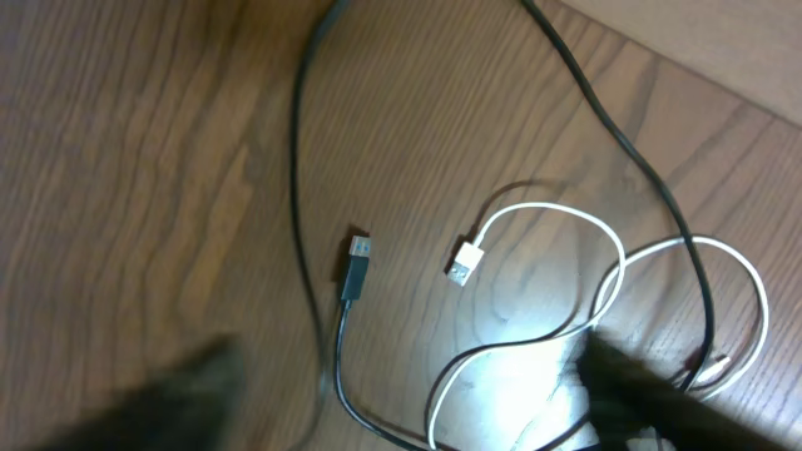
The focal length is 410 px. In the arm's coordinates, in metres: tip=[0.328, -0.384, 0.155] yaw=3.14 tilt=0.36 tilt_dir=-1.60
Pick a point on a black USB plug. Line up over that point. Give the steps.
Black USB plug: pixel (360, 242)
Spot straight below the gripper: (396, 261)
Offset right in the picture ≈ -0.022 m
Offset up in the picture ≈ 0.013 m
Picture right, in the arm's axes = (cos(yaw), sin(yaw)) = (cos(3.14), sin(3.14)) = (-1.000, 0.002)
Picture up, in the arm's axes = (-sin(yaw), cos(yaw)) = (-0.002, -1.000)
Move = offset right * picture right + offset up * picture up = -0.022 * (-1.000, 0.002) + 0.013 * (-0.002, -1.000) = (0.022, -0.013) m
New position = tip + move = (0.328, -0.384) + (0.022, -0.013) = (0.350, -0.397) m
Distance to move = sqrt(0.022^2 + (-0.013)^2) = 0.026 m
Lined up before moving (within 0.02 m)? 0.026 >= 0.02, so no
